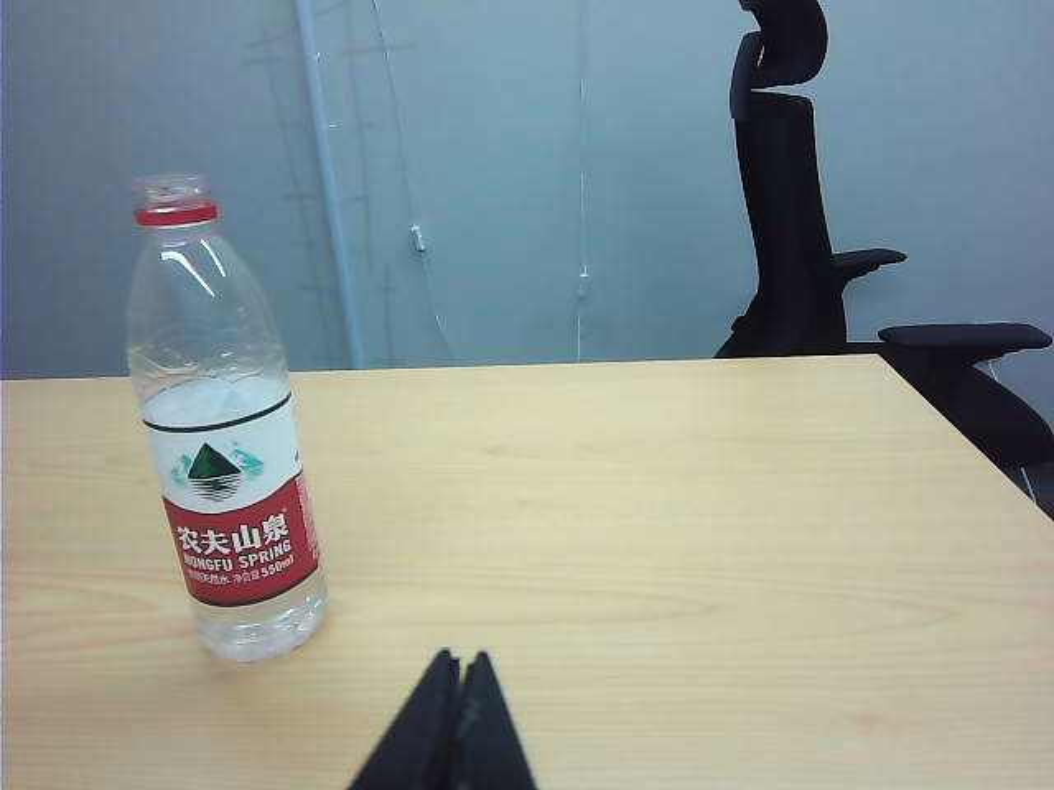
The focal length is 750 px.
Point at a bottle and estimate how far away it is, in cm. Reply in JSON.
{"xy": [206, 357], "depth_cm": 31.5}
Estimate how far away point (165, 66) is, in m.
1.789
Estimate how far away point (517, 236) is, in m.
1.865
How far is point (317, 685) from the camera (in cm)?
34.9
